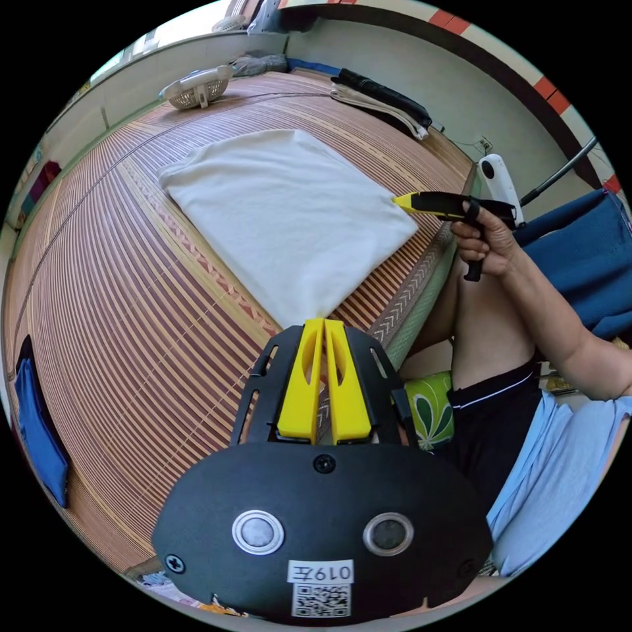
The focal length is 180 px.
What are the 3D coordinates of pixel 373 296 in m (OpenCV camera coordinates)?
(0.074, -0.033, 0.248)

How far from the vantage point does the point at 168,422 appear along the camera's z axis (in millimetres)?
146

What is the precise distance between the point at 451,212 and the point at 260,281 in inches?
11.33

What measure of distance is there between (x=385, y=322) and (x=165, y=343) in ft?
0.91

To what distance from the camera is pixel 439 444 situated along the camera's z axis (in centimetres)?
35.0

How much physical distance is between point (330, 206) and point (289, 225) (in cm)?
7.1

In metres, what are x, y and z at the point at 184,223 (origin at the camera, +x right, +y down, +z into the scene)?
(-0.186, -0.133, 0.192)

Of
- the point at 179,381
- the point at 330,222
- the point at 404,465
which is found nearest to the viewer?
the point at 404,465

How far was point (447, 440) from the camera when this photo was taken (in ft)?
1.17

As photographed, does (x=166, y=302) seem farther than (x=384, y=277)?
No

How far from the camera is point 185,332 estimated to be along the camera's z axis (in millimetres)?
173

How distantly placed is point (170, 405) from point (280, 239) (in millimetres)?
233

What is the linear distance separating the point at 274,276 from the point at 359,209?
0.547 ft

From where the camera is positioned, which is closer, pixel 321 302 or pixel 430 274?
pixel 321 302

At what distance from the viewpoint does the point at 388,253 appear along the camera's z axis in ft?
0.80

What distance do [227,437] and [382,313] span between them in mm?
248

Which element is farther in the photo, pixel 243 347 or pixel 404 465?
pixel 243 347

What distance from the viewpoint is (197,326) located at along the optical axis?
178 millimetres

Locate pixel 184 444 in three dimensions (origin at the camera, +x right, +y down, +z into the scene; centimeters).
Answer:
(-15.3, 13.9, 14.5)

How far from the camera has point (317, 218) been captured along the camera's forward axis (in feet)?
0.75

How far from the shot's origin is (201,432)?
6.13 inches

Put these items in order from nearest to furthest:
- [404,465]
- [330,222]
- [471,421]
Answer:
[404,465]
[330,222]
[471,421]

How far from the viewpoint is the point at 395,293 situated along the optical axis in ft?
0.85
